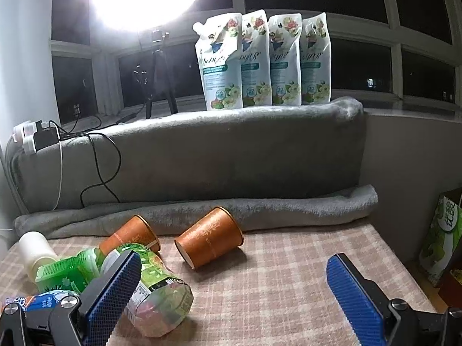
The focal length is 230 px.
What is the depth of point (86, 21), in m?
0.773
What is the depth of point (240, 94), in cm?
46.2
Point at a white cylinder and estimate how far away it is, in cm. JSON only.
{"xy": [35, 251], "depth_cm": 27.0}
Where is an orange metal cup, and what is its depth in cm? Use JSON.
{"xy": [216, 234], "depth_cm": 32.2}
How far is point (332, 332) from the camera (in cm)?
20.5
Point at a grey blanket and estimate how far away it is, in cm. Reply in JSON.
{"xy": [339, 208], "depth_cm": 36.8}
